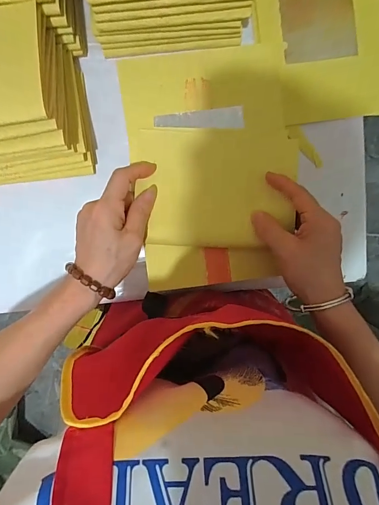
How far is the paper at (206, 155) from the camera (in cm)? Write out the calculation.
Edge pixels: (198, 51), (230, 282)
Physical size ≈ 23.1 cm
Apparent size = √((230 − 198)² + (282 − 51)²) = 233 px
Focal length ≈ 330 px
Distance from the camera = focal length × physical size ÷ apparent size = 330 × 23.1 ÷ 233 = 32.7 cm
